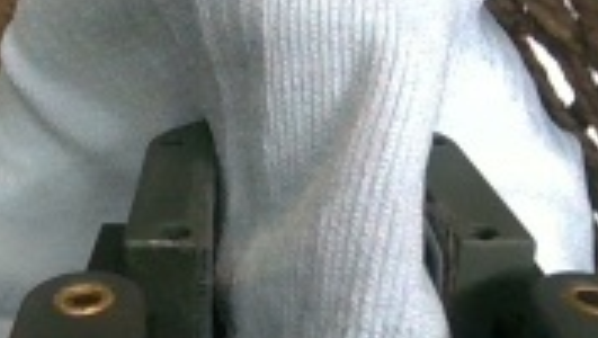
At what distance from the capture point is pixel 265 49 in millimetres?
86

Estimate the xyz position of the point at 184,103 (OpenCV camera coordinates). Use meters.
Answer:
(-0.017, -0.010, 0.104)

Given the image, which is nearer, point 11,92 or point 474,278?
point 474,278

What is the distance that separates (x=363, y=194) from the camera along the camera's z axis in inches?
3.12

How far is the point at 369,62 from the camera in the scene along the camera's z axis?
8.6cm

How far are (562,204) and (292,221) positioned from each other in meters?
0.075

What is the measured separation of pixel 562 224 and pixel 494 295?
0.059 meters

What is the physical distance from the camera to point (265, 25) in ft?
0.284

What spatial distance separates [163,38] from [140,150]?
0.67 inches

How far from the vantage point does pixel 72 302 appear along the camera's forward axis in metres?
0.073

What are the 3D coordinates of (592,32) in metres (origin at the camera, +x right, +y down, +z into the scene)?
(0.055, -0.026, 0.143)

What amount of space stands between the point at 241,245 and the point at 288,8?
0.029 meters

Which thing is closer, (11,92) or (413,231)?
(413,231)

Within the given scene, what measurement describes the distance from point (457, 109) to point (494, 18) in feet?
0.136

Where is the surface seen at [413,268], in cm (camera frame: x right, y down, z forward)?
(1.2, 1.0, 7.8)

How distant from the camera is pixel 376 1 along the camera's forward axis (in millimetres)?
89

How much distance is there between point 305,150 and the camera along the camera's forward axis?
8.5cm

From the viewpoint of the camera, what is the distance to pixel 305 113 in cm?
8.5

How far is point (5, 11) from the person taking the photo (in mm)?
203
